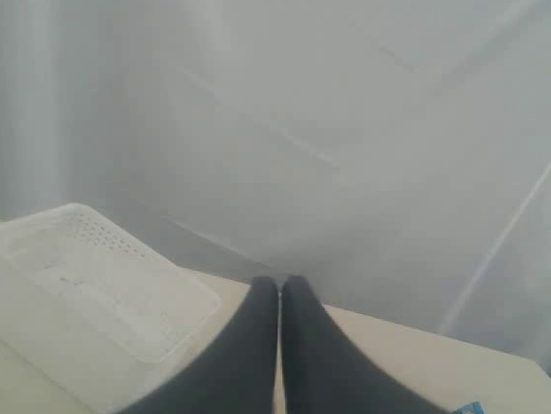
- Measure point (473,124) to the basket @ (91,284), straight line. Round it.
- 82 centimetres.
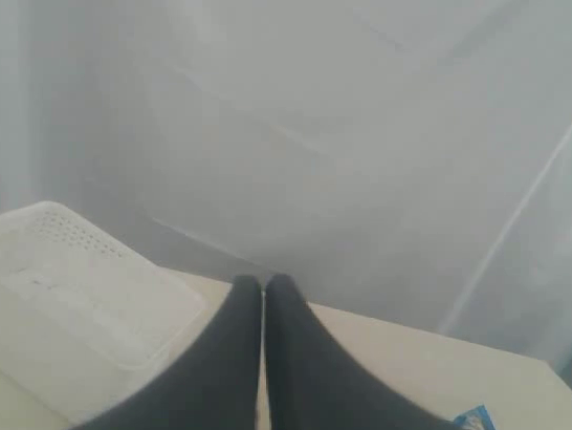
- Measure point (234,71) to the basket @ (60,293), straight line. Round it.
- 50 centimetres.
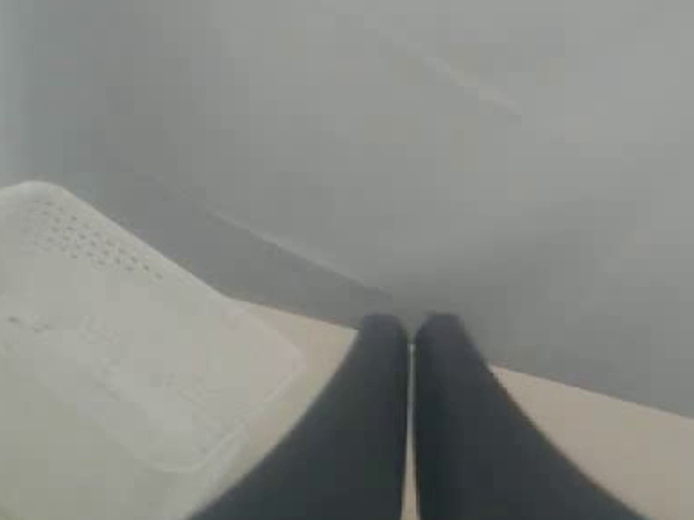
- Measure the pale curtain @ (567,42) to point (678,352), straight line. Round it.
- 52 centimetres.
